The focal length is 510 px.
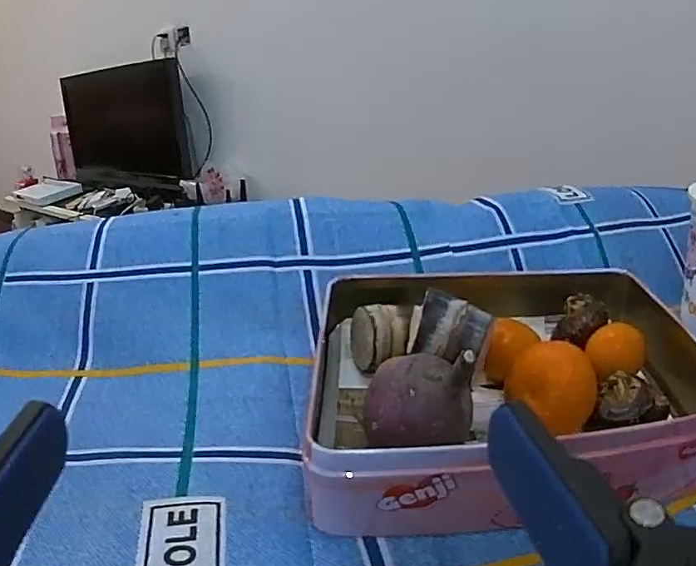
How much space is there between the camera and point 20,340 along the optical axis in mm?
304

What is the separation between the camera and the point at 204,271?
1.140ft

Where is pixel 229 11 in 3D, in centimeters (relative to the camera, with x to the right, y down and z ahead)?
(-37.8, -91.6, 150.7)

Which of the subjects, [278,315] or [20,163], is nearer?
[278,315]

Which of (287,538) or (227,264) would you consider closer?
(287,538)

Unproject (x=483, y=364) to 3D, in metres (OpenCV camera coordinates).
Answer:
(0.075, 0.044, 0.271)

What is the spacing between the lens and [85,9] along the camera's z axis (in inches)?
73.54

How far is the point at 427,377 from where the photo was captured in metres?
0.214

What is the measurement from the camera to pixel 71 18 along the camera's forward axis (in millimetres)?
1933

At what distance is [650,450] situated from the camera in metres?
0.172

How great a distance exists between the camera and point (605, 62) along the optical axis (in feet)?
3.384

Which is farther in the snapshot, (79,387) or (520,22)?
(520,22)

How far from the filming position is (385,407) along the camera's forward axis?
0.211 meters

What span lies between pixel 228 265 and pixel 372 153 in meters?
1.182

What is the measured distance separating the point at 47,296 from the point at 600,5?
1.251 meters

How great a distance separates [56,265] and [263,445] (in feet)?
0.735

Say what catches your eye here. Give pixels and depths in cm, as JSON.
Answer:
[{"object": "purple round root", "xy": [419, 404], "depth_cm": 20.6}, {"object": "pink tin box", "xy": [481, 496], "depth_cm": 18.1}]

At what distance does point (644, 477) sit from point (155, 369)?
0.900 feet
